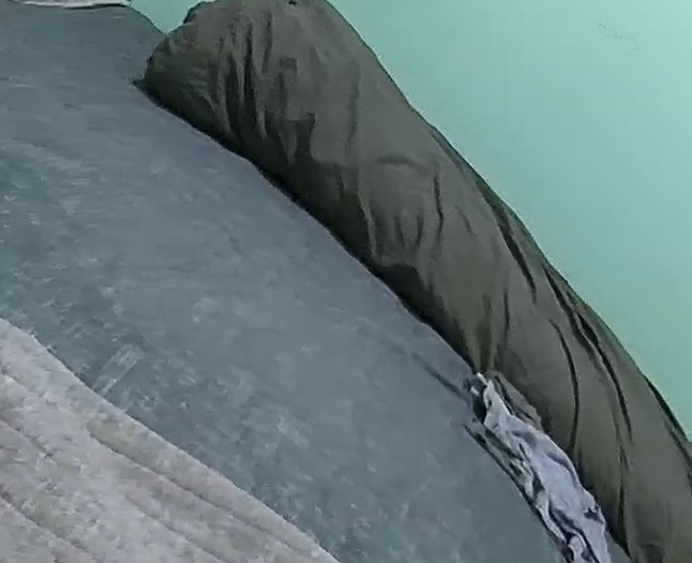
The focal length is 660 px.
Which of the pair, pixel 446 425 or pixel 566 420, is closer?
pixel 446 425

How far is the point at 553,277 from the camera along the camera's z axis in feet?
3.321

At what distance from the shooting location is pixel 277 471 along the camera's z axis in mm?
362

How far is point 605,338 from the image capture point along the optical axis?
1025mm

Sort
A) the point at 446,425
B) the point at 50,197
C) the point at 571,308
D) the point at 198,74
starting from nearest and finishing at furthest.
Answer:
the point at 50,197
the point at 446,425
the point at 198,74
the point at 571,308

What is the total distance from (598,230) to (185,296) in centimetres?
87.9

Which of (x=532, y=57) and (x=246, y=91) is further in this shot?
(x=532, y=57)

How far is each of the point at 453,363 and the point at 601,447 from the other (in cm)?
27.0

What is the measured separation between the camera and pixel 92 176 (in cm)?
50.3

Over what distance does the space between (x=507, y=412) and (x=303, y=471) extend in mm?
477

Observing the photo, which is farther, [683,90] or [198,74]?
[683,90]

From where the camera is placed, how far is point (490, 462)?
67.5cm

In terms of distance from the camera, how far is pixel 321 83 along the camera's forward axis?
82.8 centimetres

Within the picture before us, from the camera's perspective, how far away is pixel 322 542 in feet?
1.117

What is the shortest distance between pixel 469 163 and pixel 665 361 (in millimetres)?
499

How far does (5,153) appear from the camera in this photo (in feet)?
1.396

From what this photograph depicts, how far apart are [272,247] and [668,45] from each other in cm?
89.0

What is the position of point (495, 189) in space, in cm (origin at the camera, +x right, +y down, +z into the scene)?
(26.1, -16.6, 112.6)

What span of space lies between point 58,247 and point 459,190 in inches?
25.27

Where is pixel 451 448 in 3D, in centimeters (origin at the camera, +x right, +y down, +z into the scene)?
(10.3, 15.2, 61.0)

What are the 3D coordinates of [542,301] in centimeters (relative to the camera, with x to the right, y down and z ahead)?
(28.5, 1.7, 93.4)

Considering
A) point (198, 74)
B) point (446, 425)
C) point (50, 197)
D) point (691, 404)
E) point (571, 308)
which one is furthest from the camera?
point (691, 404)

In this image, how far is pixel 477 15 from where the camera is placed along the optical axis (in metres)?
1.091
